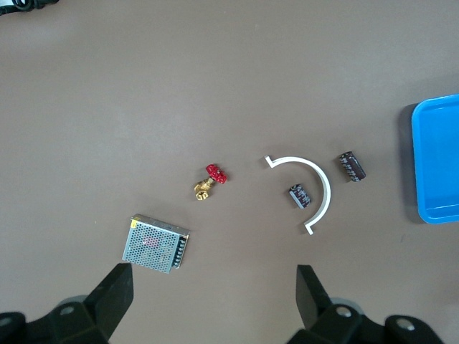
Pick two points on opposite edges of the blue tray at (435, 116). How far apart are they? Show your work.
True size ≈ 26.0 cm
Edge pixels: (435, 98), (435, 223)
Size in pixels = 223 - 98 = 125 px
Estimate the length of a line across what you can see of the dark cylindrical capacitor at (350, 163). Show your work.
True size ≈ 6.5 cm
Edge pixels: (344, 153), (360, 179)
Size in pixels = √((360 - 344)² + (179 - 153)²) = 31 px
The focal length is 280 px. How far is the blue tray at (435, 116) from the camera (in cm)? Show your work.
Distance from the camera = focal length · true size / size in pixels = 280 · 26.0 / 125 = 58.2 cm
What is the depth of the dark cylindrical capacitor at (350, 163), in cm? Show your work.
Distance from the camera = focal length · true size / size in pixels = 280 · 6.5 / 31 = 58.7 cm
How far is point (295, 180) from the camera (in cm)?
61.5
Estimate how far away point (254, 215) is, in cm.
62.9
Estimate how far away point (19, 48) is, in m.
0.590
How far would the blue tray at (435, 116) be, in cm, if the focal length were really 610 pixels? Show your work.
Distance from the camera = focal length · true size / size in pixels = 610 · 26.0 / 125 = 126.9 cm
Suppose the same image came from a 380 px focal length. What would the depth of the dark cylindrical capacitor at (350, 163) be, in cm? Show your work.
Distance from the camera = focal length · true size / size in pixels = 380 · 6.5 / 31 = 79.7 cm
